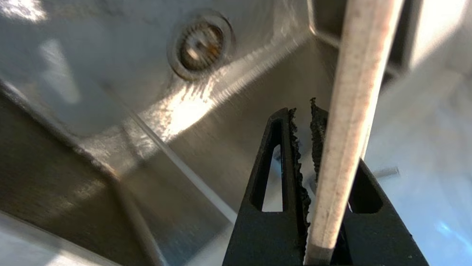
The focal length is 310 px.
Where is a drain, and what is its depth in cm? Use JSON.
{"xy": [197, 53], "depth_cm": 49.0}
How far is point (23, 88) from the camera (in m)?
0.36
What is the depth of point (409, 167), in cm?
54.0
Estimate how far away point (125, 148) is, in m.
0.49
